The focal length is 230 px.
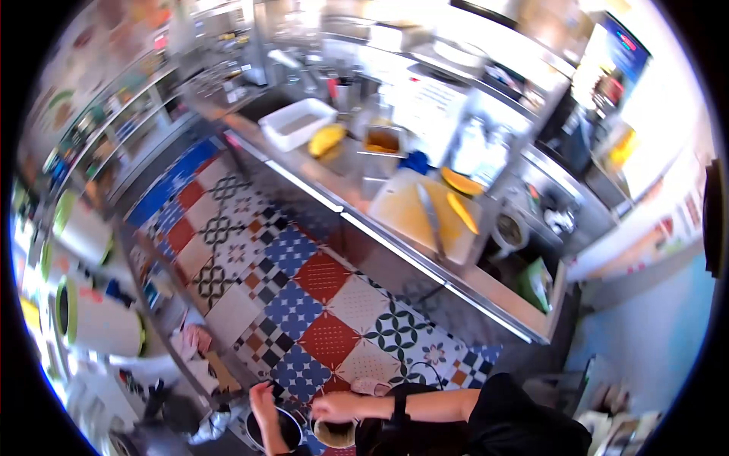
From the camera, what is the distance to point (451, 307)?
138.8 cm

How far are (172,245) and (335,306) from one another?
5.354 feet

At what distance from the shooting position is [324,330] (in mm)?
1359

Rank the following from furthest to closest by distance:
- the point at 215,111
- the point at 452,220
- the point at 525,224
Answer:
the point at 215,111, the point at 525,224, the point at 452,220

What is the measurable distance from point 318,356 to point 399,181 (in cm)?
116.1

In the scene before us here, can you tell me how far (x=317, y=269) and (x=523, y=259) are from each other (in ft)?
4.215

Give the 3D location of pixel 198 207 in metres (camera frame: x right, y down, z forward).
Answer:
(-1.609, -0.115, 1.796)

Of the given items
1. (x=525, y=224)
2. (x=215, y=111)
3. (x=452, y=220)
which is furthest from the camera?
(x=215, y=111)

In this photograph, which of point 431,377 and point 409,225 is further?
point 431,377

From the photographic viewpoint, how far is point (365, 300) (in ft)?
4.766

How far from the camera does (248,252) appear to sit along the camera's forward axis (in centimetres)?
158.3

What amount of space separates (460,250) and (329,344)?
1.045 meters

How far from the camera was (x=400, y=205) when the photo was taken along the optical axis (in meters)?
0.873

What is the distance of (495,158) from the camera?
2.633ft

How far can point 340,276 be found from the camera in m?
1.545

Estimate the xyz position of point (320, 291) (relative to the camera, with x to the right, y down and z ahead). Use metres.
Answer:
(-0.314, 0.482, 1.478)

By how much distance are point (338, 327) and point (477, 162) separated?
4.045ft

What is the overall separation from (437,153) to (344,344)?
3.998 ft

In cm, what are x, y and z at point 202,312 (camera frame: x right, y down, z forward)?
(-117.4, 66.1, 125.3)

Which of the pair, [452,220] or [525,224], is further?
[525,224]

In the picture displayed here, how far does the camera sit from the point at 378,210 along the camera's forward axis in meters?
0.860

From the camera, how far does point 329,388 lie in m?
1.169
